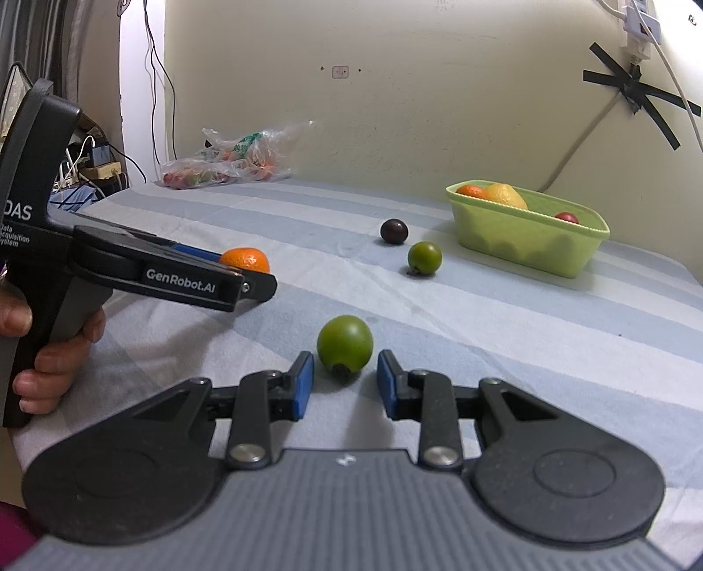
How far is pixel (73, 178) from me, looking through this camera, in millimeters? That's 599 millimeters.
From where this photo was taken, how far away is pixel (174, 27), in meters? 0.589 meters from the camera.
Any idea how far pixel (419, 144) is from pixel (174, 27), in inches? Straight line: 29.7 inches.
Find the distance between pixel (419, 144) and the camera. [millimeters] The depth is 498 millimeters.
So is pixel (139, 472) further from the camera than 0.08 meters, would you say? no
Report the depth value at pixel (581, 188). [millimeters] The camera is 392 millimeters from pixel (581, 188).
